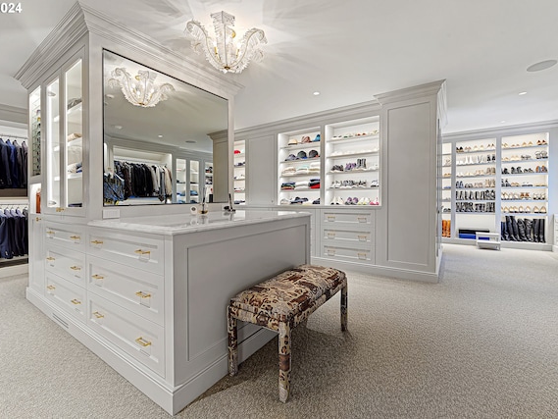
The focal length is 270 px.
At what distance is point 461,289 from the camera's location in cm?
321

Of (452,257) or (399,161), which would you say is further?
(452,257)

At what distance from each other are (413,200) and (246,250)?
110 inches

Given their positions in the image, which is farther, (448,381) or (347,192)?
(347,192)

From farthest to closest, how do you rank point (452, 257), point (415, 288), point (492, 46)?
point (452, 257) → point (415, 288) → point (492, 46)

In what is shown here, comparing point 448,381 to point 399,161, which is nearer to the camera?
point 448,381

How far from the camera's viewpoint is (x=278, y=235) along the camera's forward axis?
2231 millimetres

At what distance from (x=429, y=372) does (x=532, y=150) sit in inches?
258

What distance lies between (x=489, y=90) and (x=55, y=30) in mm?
4996

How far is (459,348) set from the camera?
1959 mm

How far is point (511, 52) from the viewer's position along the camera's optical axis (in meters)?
2.63

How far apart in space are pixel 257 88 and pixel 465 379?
3647 mm

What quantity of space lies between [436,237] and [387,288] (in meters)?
1.21

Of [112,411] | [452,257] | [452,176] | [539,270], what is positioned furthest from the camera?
[452,176]

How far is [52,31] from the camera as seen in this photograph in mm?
2272

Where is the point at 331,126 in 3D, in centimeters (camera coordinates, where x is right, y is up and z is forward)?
(96, 150, 473)

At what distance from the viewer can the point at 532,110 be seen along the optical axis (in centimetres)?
452

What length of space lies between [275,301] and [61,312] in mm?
2122

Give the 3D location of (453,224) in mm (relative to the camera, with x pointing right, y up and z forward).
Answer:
(4269, -360, 6278)

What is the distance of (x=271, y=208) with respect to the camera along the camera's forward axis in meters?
5.38

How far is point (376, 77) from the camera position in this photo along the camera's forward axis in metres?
3.25

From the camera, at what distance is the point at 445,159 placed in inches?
254

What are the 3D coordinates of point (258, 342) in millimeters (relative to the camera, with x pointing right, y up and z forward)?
(-152, -1013, 2025)
